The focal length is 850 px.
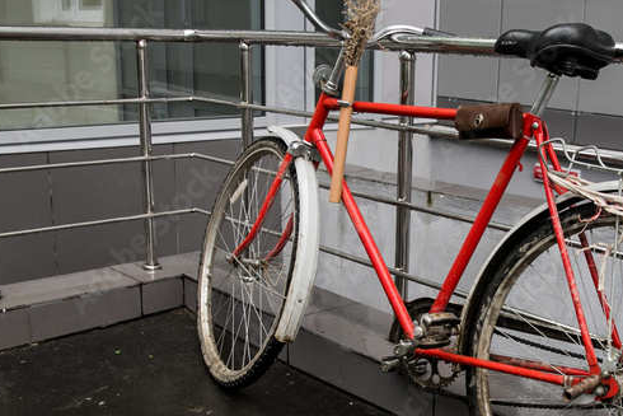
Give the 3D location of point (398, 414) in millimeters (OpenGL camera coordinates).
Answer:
(280, -667, -2703)

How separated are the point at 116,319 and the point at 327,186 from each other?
3.57 ft

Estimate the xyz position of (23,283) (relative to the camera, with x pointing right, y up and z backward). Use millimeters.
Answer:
(-1161, -314, -3639)

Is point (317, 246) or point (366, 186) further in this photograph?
point (366, 186)

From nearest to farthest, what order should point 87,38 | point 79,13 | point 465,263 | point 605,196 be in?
point 605,196, point 465,263, point 87,38, point 79,13

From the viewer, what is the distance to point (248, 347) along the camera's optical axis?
3094mm

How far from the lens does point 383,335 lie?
9.67 feet

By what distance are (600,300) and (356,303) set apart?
59.3 inches

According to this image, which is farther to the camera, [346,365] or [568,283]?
[346,365]

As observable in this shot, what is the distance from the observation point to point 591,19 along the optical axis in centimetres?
506

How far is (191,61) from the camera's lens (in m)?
5.69

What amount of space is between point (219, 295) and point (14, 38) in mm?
1202

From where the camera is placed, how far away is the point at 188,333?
11.4 ft

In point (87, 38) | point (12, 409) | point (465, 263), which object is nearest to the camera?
point (465, 263)

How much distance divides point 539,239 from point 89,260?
3675 mm

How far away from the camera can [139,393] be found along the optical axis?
2.93 m

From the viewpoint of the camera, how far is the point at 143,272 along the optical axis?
150 inches

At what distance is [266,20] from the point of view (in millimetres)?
5895

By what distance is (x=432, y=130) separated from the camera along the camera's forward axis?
257 cm

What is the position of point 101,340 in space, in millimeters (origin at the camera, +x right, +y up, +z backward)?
(-813, -521, -3424)

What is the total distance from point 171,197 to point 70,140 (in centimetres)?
66

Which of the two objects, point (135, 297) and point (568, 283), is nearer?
point (568, 283)

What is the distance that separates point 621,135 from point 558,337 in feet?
10.5
